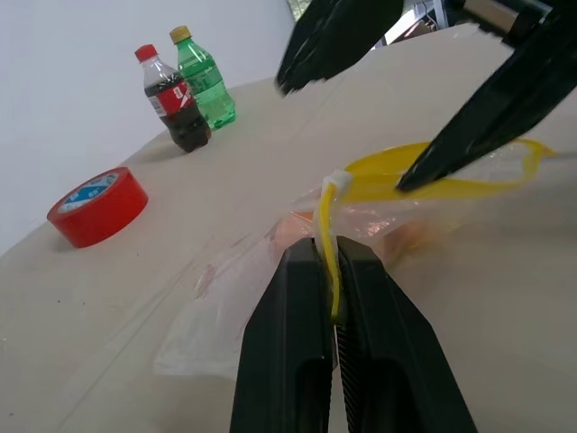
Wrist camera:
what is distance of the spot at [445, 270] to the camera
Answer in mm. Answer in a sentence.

It's 192 mm away.

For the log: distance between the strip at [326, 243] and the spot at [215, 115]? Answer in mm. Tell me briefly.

Just about 540 mm.

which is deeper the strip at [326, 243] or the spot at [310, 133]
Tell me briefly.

The spot at [310, 133], by depth.

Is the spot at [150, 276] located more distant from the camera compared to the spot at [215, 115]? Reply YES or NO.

NO

